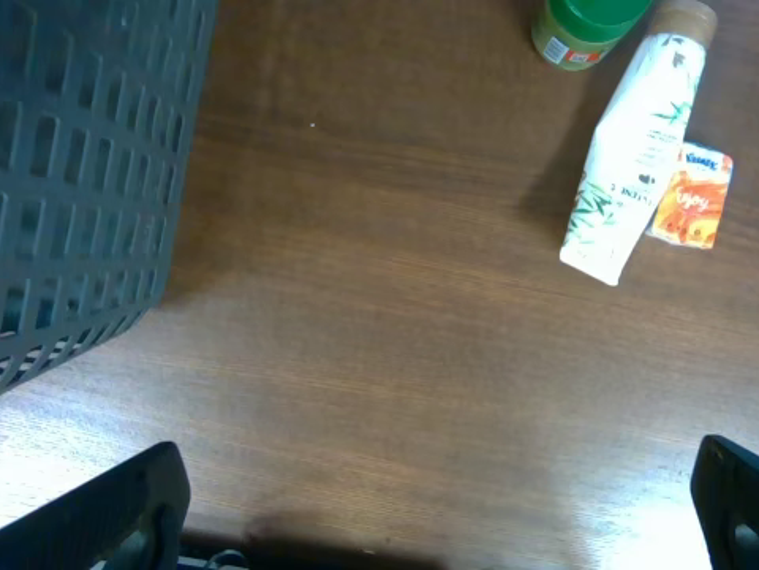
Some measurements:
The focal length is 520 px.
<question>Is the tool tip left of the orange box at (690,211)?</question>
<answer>yes</answer>
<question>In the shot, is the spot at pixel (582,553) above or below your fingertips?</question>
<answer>below</answer>
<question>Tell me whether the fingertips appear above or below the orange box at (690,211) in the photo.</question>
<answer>below</answer>
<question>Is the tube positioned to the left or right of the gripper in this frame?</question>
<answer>right</answer>
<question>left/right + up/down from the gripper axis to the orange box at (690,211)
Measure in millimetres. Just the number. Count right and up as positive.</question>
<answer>(191, -51)</answer>
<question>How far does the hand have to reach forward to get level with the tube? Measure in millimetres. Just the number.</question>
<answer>330</answer>
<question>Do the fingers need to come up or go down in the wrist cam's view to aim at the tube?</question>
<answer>up</answer>
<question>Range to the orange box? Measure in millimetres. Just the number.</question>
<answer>400</answer>
